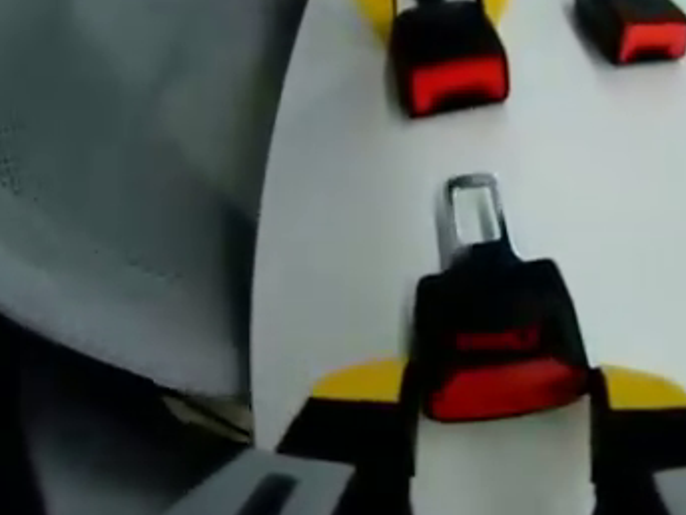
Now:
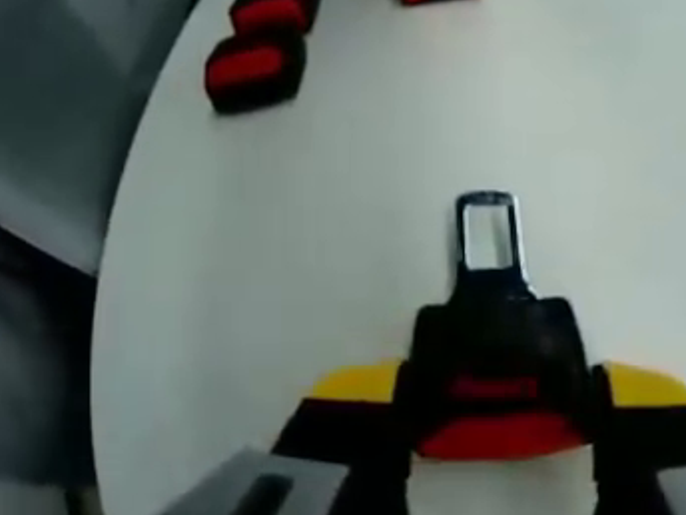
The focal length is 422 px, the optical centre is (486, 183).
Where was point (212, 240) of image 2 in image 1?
hidden
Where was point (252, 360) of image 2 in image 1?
[570, 513]
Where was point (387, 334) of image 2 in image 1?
out of view
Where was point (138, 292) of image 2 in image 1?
hidden
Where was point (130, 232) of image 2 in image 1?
[300, 360]
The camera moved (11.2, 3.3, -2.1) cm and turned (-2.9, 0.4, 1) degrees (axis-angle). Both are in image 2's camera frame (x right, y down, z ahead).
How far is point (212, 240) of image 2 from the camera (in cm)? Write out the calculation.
Match in image 1: hidden, so can't triangulate
Depth by eye ≈ 15.3 cm
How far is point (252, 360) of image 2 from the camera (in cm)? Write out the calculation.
Match in image 1: (570, 513)
Lens distortion: too large to triangulate
Depth by eye ≈ 12.6 cm
